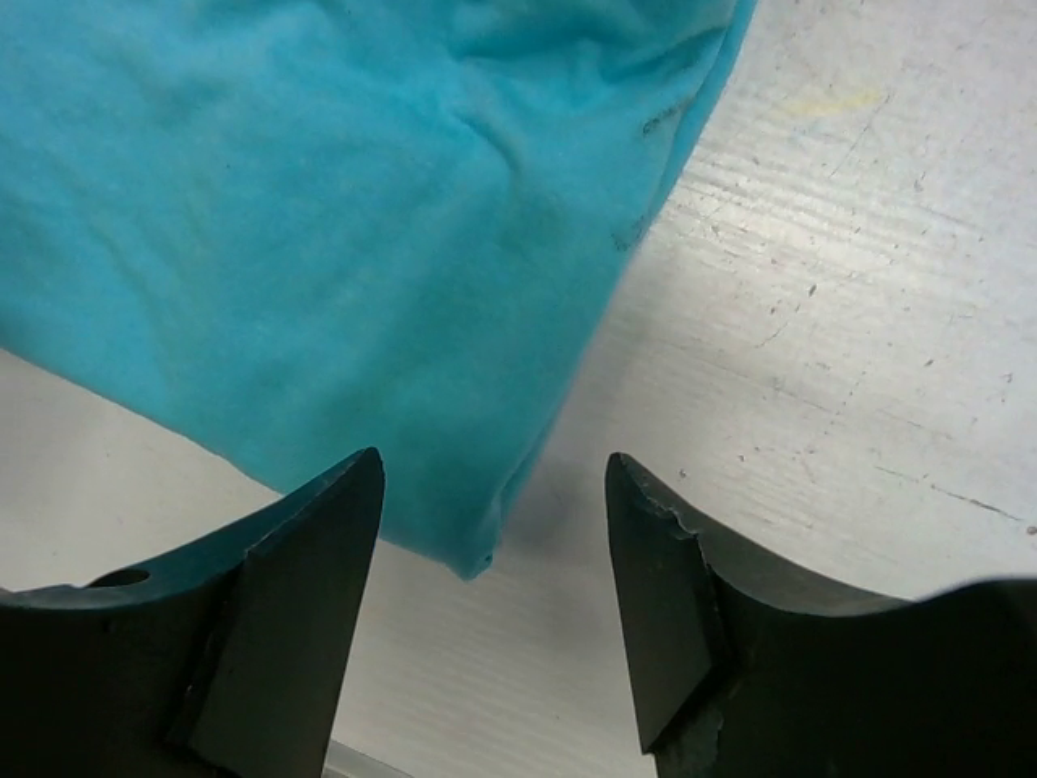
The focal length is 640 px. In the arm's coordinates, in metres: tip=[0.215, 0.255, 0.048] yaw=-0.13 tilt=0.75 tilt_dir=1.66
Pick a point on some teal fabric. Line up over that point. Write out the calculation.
Teal fabric: pixel (311, 230)
Spot straight below the gripper: (505, 453)
Gap right in the image: about -0.050 m
Gap up in the image: about 0.055 m
Image right, in the arm's axes = (cos(yaw), sin(yaw)) = (cos(-0.13), sin(-0.13)) = (0.992, -0.130)
Image up, in the arm's axes = (-sin(yaw), cos(yaw)) = (0.130, 0.992)
Move = gap right * image right + gap up * image up = -0.050 * (0.992, -0.130) + 0.055 * (0.130, 0.992) = (-0.042, 0.061) m
Goal = tip + move = (0.215, 0.255) + (-0.042, 0.061) = (0.173, 0.316) m
Length of the move = sqrt((-0.042)^2 + 0.061^2) = 0.074 m
Lined up before the move (within 0.02 m)? 0.074 >= 0.02, so no
